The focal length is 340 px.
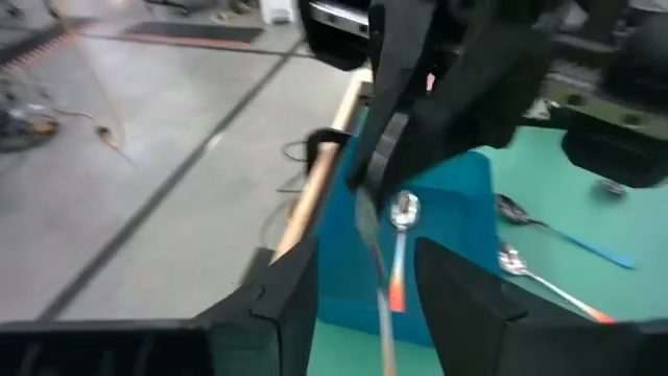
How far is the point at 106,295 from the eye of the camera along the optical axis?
4.264 feet

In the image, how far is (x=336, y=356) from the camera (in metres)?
0.325

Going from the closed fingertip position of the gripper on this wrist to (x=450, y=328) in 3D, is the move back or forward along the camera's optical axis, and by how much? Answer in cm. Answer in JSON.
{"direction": "back", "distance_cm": 3.0}

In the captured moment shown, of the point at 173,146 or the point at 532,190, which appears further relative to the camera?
the point at 173,146

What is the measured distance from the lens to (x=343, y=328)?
1.130ft

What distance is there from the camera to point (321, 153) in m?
0.553

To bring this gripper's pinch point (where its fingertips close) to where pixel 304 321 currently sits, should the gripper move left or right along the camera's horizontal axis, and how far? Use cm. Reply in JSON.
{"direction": "left", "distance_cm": 1.8}

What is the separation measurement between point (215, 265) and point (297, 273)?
56.16 inches

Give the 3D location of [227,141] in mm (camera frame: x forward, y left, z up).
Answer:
(2020, 657, 296)

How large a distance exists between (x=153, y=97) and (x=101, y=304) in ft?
5.438

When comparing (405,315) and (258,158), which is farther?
(258,158)

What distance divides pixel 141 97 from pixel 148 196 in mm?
1120

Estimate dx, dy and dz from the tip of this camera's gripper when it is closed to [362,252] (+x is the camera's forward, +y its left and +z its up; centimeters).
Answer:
(30.0, -2.1, -5.5)

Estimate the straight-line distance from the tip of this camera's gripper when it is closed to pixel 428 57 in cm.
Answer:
7.8

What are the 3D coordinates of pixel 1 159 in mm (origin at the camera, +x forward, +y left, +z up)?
(1932, 1932, 183)

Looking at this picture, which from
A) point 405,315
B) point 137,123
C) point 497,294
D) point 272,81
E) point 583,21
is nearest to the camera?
point 497,294

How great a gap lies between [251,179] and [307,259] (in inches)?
68.60

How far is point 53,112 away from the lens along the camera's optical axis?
228.8 centimetres

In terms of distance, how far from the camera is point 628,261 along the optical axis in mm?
395

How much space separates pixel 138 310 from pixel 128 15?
3.761 m

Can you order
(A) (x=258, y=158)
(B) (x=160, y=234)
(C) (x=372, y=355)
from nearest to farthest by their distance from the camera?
(C) (x=372, y=355) → (B) (x=160, y=234) → (A) (x=258, y=158)

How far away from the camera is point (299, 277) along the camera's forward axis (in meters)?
0.075

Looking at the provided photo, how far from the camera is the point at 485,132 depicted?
146mm

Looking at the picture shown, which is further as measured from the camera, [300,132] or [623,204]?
[300,132]

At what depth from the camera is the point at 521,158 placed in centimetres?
53.6

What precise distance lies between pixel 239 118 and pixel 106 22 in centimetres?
260.8

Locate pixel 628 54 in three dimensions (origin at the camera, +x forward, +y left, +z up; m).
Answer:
(0.116, -0.101, 0.047)
